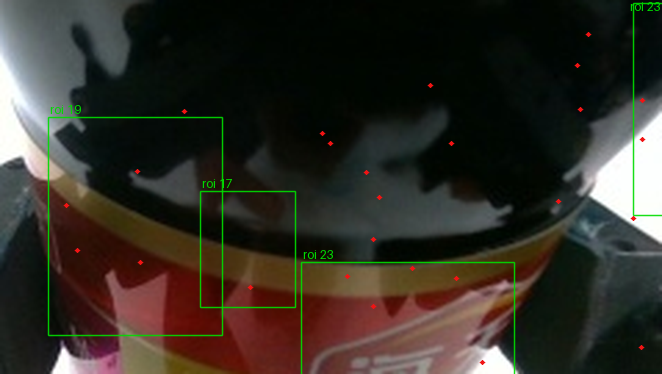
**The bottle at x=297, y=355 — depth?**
approx. 6.3 centimeters

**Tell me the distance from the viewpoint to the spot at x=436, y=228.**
approx. 5.6 centimeters

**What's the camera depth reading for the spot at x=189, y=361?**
approx. 6.4 centimeters

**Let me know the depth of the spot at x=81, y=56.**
approx. 4.5 centimeters

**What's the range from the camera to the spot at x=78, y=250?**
approx. 6.1 centimeters

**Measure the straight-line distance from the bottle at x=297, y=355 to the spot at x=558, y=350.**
approx. 4.4 centimeters

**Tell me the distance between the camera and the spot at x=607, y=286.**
approx. 8.3 centimeters

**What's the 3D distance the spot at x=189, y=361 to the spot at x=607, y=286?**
approx. 5.4 centimeters

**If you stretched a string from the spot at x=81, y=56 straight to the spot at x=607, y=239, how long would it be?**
approx. 7.1 centimeters

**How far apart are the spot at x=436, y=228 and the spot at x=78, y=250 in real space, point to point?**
approx. 3.7 centimeters

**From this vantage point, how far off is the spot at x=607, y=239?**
approx. 8.6 centimeters

